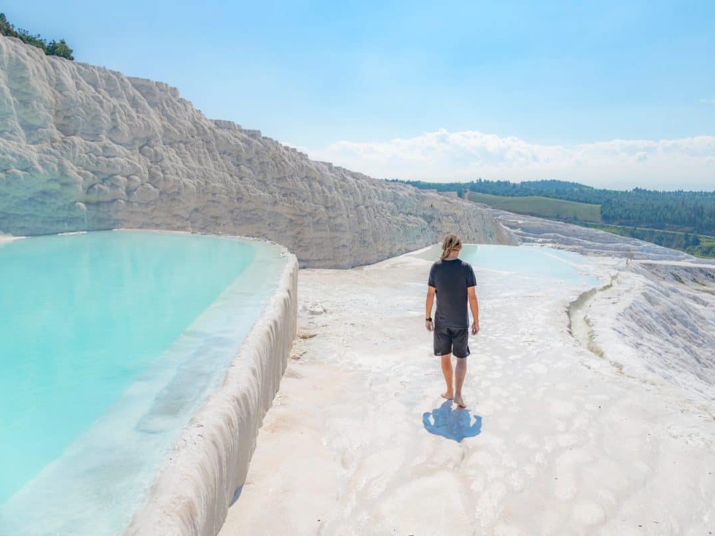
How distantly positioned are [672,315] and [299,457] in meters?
12.0

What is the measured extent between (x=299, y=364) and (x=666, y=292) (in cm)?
1474

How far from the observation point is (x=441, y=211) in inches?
1218

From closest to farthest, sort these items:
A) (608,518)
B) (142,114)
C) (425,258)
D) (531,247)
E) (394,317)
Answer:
(608,518)
(394,317)
(142,114)
(425,258)
(531,247)

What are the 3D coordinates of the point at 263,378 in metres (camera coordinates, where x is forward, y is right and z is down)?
(3.21, -0.65, 0.77)

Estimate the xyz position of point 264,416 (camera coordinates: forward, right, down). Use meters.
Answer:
(3.27, -0.66, 1.05)

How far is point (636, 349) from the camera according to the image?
6.22 m

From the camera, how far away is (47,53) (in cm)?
1817

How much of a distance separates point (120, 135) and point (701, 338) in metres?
17.9

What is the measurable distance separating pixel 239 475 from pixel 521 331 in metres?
4.74

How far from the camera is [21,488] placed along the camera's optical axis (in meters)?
1.87

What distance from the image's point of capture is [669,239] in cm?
6880

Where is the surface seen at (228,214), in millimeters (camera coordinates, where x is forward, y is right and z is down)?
(18119, -5078, -2119)

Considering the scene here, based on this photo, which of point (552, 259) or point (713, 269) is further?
point (713, 269)

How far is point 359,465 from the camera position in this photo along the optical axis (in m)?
2.82

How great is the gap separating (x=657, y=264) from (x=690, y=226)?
5934 cm

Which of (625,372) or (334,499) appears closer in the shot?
(334,499)

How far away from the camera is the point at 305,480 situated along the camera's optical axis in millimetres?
2598

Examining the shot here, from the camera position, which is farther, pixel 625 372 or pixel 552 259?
pixel 552 259

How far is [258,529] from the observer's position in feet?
7.08

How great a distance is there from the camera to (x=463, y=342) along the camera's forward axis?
367cm

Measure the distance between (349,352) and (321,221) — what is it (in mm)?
16282

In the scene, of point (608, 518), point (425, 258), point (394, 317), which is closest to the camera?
point (608, 518)
